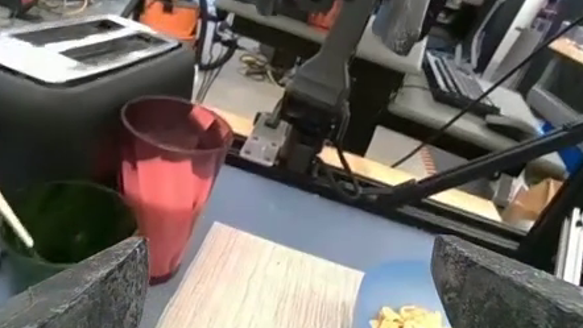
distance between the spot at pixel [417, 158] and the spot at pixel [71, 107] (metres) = 0.724
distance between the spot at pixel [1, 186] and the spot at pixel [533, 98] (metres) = 2.884
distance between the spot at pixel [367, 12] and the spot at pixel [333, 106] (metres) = 0.122
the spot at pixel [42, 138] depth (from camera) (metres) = 0.281
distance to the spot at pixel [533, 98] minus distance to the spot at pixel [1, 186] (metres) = 2.342
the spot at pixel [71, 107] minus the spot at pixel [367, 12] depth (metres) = -0.260
